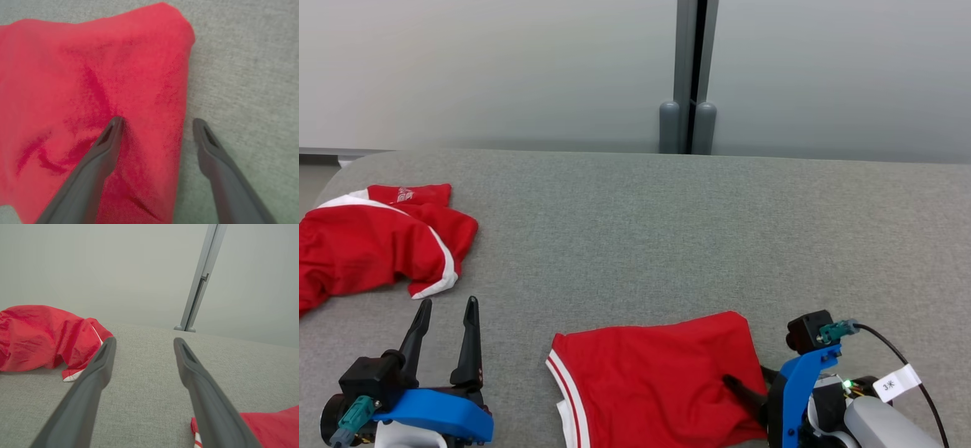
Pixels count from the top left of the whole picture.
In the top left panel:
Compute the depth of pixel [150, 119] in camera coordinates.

approximately 9.9 cm

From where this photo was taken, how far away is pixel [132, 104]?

approximately 10.3 cm

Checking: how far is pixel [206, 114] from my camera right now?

approximately 9.8 cm

